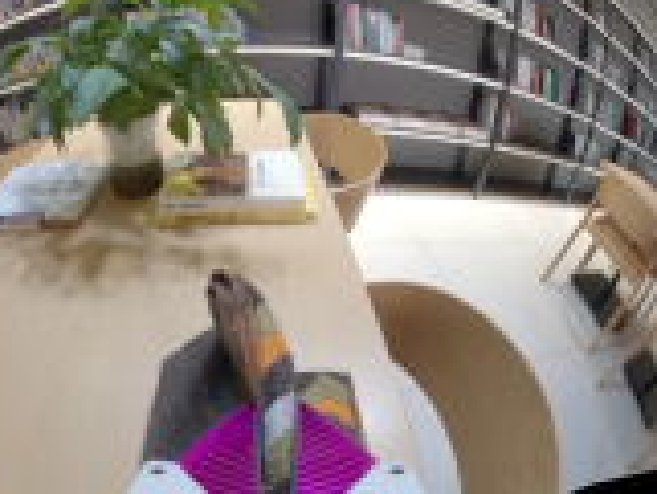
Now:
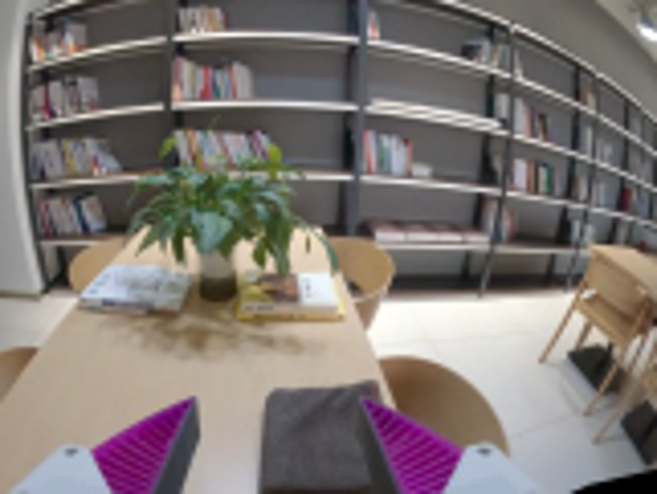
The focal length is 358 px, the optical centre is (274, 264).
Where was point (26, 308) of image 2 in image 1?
out of view
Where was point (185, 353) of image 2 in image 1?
[72, 284]
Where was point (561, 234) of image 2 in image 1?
[563, 145]
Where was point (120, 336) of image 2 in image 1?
[2, 265]
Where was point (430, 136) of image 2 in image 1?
[424, 17]
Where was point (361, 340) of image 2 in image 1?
[340, 253]
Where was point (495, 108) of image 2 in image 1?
[499, 0]
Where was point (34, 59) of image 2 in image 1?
out of view
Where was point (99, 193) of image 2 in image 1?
hidden
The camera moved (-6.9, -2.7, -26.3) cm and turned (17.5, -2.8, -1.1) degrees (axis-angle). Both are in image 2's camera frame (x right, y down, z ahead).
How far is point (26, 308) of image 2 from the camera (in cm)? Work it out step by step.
Same point in image 1: out of view, so can't triangulate
Estimated depth ≈ 210.7 cm
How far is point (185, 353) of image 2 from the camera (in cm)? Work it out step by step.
Same point in image 1: (72, 284)
Lens distortion: too large to triangulate
Estimated depth ≈ 65.2 cm
